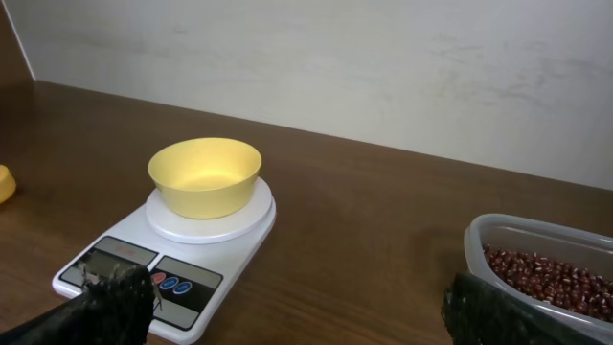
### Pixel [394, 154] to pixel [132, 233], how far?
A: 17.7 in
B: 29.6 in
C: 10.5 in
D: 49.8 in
A

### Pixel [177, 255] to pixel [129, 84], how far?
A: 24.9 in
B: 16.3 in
A

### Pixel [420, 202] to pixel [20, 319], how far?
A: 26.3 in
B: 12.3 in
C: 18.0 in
C

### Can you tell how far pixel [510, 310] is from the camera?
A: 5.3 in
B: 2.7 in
B

